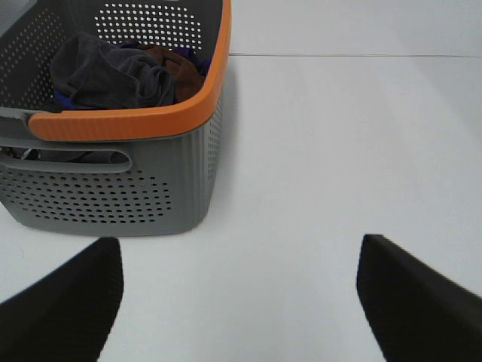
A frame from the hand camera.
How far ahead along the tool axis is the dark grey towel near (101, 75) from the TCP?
37.8 cm.
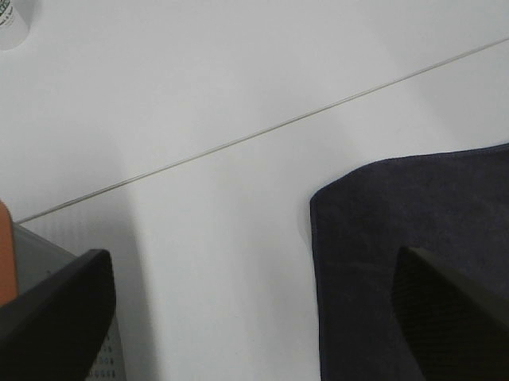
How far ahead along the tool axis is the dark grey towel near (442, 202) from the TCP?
25.1 cm.
